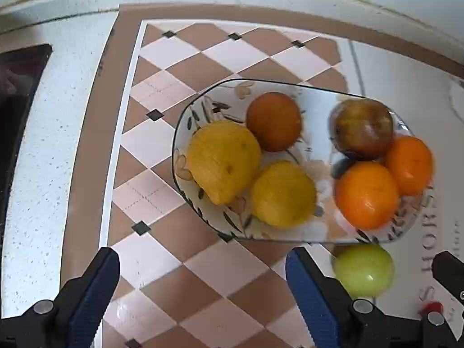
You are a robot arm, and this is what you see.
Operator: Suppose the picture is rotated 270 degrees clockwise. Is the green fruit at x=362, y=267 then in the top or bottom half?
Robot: Top.
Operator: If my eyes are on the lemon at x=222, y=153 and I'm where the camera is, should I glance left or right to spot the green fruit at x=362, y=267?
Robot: Right.
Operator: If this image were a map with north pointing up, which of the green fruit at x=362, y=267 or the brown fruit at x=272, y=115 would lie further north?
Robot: The brown fruit.
